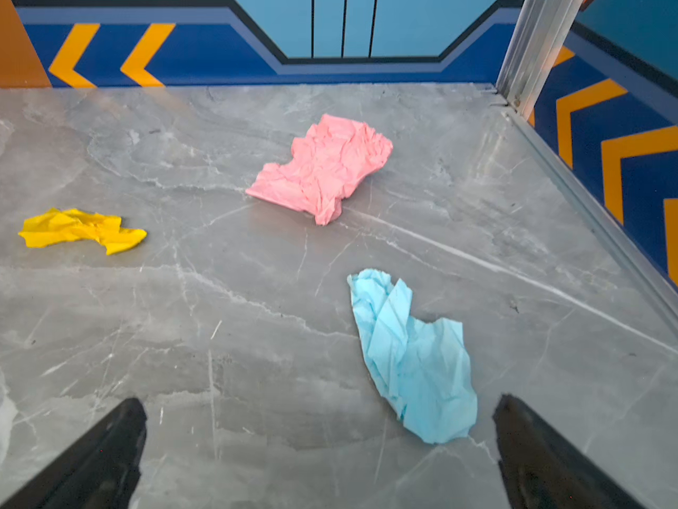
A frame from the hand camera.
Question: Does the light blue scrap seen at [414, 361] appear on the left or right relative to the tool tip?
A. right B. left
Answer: A

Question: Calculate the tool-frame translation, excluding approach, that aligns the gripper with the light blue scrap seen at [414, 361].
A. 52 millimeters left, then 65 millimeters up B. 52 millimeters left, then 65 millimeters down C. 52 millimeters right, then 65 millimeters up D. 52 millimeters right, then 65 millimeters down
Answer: D

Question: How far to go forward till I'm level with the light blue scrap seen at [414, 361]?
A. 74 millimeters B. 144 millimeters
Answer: A

